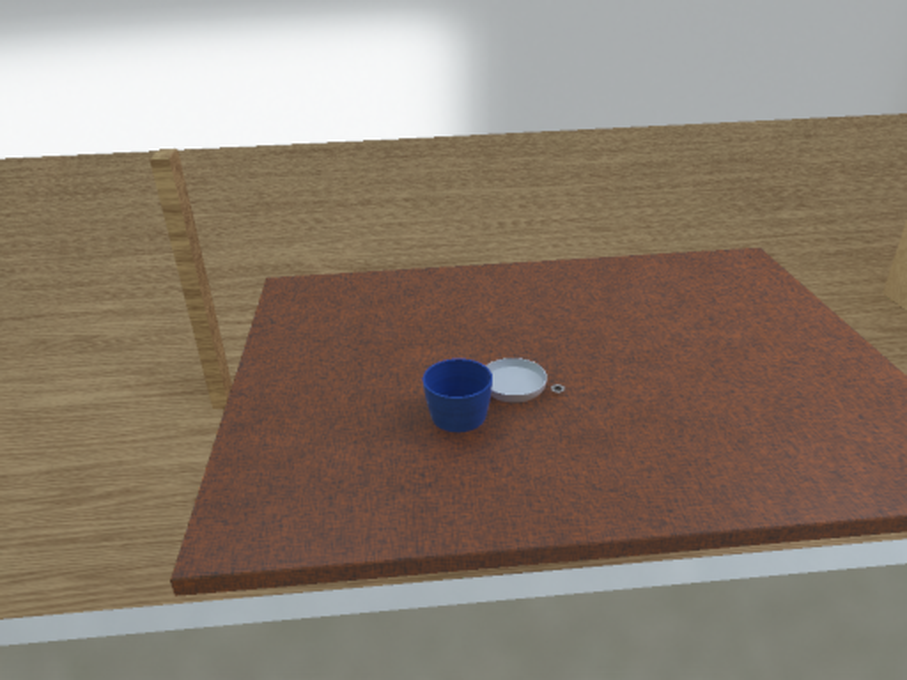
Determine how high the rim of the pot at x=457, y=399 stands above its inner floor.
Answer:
0.063 m.
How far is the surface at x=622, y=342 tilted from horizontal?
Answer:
0°.
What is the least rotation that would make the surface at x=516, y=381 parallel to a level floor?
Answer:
0°.
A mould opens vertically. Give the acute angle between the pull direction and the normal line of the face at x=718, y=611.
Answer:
90°.
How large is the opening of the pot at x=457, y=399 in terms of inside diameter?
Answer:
0.094 m.
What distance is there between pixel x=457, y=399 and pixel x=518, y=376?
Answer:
0.182 m.
